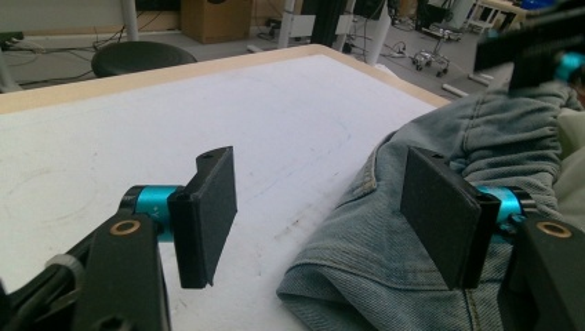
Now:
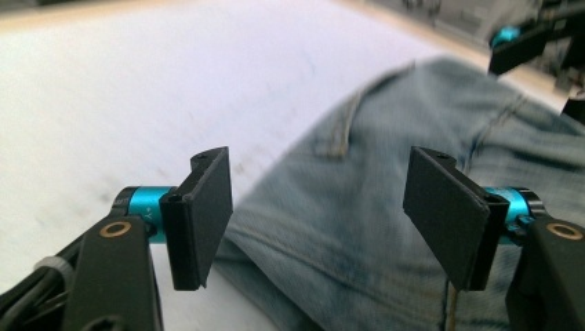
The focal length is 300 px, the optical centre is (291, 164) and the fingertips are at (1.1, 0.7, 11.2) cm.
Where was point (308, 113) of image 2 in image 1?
[348, 175]
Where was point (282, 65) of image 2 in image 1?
[323, 130]
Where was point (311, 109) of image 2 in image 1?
[350, 172]
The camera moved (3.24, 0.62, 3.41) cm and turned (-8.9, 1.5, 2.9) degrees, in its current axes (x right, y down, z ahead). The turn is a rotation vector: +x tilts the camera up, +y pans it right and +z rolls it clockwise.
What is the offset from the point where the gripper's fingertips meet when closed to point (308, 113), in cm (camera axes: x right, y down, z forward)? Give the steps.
In image 1: (348, 175)
Lens distortion: small
Without the rotation = (348, 175) rotated by (8.9, -1.5, -2.9) degrees = (340, 126)
Parallax in x = 340 - 308 = 32 px
Pixels from centre = 340 - 291 = 49 px
Depth = (focal length × move right - pixels from centre × move ahead) / parallax = (300 × 3.24 - 49 × 3.41) / 32 = (972 - 167.09) / 32 = 804.91 / 32 = 25.2 cm
Right of the camera = (x - centre x) × depth / focal length = (308 - 291) × 25.2 / 300 = 1.4 cm
Down from the camera = (y - centre y) × depth / focal length = (113 - 164) × 25.2 / 300 = -4.3 cm
From the fingertips = (right, down, depth) - fingertips = (1.4, -4.3, 25.2) - (1.1, 0.7, 11.2) = (0.3, -5.0, 14.0) cm
Would closing now pinch that exact spot? no
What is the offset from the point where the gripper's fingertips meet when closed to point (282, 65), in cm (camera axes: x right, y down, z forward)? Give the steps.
In image 1: (323, 130)
Lens distortion: small
Without the rotation = (323, 130) rotated by (8.9, -1.5, -2.9) degrees = (313, 80)
Parallax in x = 313 - 282 = 31 px
Pixels from centre = 313 - 291 = 22 px
Depth = (focal length × move right - pixels from centre × move ahead) / parallax = (300 × 3.24 - 22 × 3.41) / 31 = (972 - 75.02) / 31 = 896.98 / 31 = 28.9 cm
Right of the camera = (x - centre x) × depth / focal length = (282 - 291) × 28.9 / 300 = -0.9 cm
Down from the camera = (y - centre y) × depth / focal length = (65 - 164) × 28.9 / 300 = -9.5 cm
From the fingertips = (right, down, depth) - fingertips = (-0.9, -9.5, 28.9) - (1.1, 0.7, 11.2) = (-2.0, -10.2, 17.7) cm
Would closing now pinch that exact spot? no
